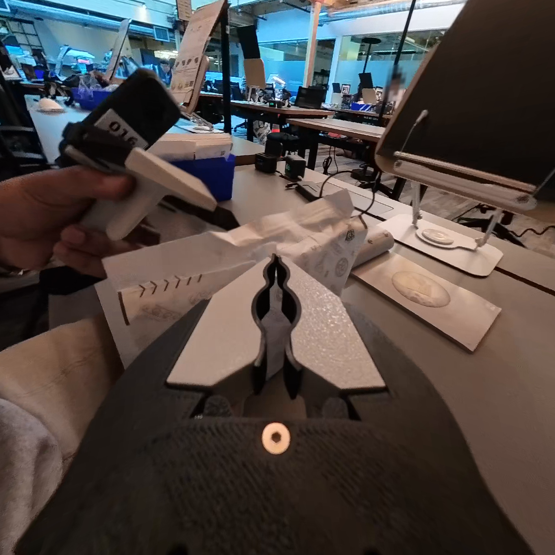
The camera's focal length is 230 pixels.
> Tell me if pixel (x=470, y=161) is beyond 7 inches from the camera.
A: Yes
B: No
A
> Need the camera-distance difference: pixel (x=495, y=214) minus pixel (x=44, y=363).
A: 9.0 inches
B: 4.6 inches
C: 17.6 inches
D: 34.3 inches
B
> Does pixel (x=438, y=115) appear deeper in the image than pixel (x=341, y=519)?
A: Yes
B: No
A
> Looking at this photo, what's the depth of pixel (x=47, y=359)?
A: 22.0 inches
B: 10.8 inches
B
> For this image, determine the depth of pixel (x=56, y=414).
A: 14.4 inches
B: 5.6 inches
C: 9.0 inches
C
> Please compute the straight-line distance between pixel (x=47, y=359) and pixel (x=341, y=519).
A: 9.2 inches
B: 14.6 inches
B
